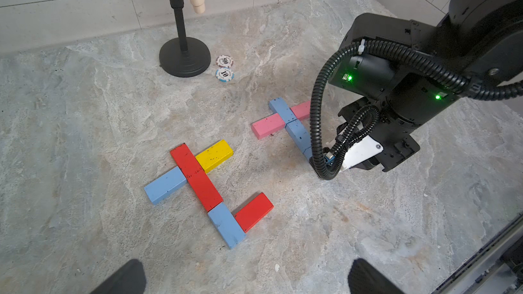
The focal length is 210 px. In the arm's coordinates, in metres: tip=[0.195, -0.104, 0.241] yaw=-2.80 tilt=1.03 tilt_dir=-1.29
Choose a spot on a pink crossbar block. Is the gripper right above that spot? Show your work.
Pink crossbar block: at (267, 125)
Where the gripper would land: (229, 280)
Error right in the image ≈ 0.060 m
Error up in the image ≈ 0.239 m
Image right, in the arm's axes = (cos(yaw), sin(yaw)) = (cos(-2.80), sin(-2.80)) = (-0.942, -0.335)
Image up, in the arm's axes = (-sin(yaw), cos(yaw)) = (0.335, -0.942)
Move = error right · image right + error up · image up = 0.060 · (-0.942, -0.335) + 0.239 · (0.335, -0.942) = (0.024, -0.245) m
Target = tip + move = (0.195, -0.104) + (0.024, -0.245) = (0.219, -0.349) m
Length of the move = √(0.024² + (-0.245)²) = 0.246 m
Lined up (within 0.02 m)? 0.246 ≥ 0.02, so no
